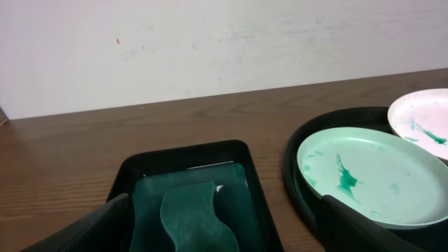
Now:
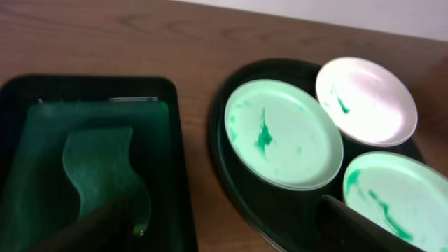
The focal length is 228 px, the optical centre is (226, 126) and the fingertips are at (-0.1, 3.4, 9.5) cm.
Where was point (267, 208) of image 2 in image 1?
out of view
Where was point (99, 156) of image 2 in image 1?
[189, 207]
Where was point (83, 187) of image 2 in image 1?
[177, 236]
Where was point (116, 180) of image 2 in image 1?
[204, 225]
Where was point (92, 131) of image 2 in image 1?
[182, 187]
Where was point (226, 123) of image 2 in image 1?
[302, 172]
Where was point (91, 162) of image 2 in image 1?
[182, 212]
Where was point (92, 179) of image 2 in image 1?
[184, 228]
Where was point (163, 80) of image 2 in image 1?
[235, 140]
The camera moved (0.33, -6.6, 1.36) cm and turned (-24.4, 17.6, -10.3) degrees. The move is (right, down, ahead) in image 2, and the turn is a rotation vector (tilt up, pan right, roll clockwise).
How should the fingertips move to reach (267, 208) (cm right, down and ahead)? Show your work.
Same point in image 1: out of view, so can't triangulate
Depth ~ 27.9 cm
Right of the camera = (x - centre x) * depth / focal length = (267 - 226) * 27.9 / 228 = 5.0 cm
Down from the camera = (y - centre y) * depth / focal length = (208 - 126) * 27.9 / 228 = 10.0 cm
Offset = (right, down, depth) - fingertips = (5.0, 10.0, 27.9) - (-0.1, 3.4, 9.5) = (5.1, 6.6, 18.4) cm
Would the fingertips close on that exact spot? no
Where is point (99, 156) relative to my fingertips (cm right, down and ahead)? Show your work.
Same point in image 1: (189, 207)
Lens distortion: small
With the camera's turn undone = (189, 207) rotated by (24.4, -17.6, 10.3) degrees = (108, 95)
Parallax in y = 95 - 156 = -61 px
Pixels from centre = 95 - 126 = -31 px
Depth = (focal length * move down - pixels from centre * move ahead) / parallax = (228 * (-6.6) - (-31) * 1.36) / (-61) = (-1504.8 - (-42.16)) / (-61) = -1462.64 / (-61) = 24.0 cm
Right of the camera = (x - centre x) * depth / focal length = (99 - 226) * 24.0 / 228 = -13.4 cm
Down from the camera = (y - centre y) * depth / focal length = (156 - 126) * 24.0 / 228 = 3.2 cm
Offset = (right, down, depth) - fingertips = (-13.4, 3.2, 24.0) - (-0.1, 3.4, 9.5) = (-13.3, -0.2, 14.5) cm
Would the fingertips close on that exact spot? no
